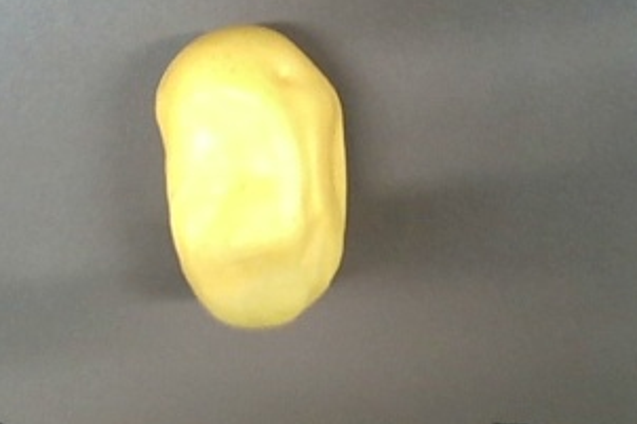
### In the real world, how wide is the potato at <249, 176> in cm?
5.3

### What is the longest measurement of the potato at <249, 176> in cm?
8.7

### what is distance of the potato at <249, 176> to the camera
[cm]
22.7

